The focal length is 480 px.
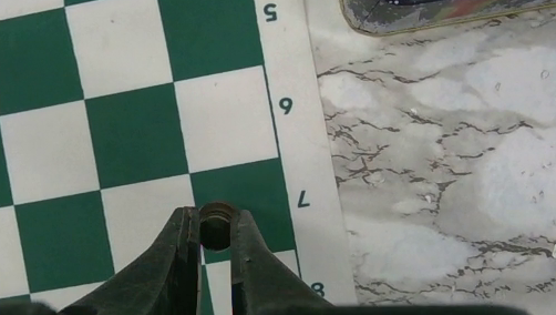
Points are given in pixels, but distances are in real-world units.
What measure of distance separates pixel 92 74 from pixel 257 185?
80 mm

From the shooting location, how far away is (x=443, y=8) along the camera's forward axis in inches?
6.54

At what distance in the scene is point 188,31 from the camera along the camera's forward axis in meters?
0.190

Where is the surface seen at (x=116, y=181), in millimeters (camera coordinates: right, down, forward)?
(-65, 10, 189)

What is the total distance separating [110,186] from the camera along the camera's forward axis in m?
0.189

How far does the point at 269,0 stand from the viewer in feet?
0.626

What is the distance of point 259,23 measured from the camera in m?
0.191

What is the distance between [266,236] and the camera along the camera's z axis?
193mm

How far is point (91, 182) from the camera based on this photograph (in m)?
0.189

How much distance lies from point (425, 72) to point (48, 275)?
0.568ft

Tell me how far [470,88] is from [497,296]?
8.4cm

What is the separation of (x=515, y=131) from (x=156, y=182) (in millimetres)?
144

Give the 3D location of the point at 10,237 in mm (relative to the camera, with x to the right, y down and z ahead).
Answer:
(-110, 33, 188)

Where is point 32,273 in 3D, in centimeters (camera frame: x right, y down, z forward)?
(-10.1, 4.8, 18.8)

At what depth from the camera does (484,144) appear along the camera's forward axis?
0.198m

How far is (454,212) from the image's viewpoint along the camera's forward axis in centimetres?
19.7

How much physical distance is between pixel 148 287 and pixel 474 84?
0.525ft

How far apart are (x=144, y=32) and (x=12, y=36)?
0.179 ft
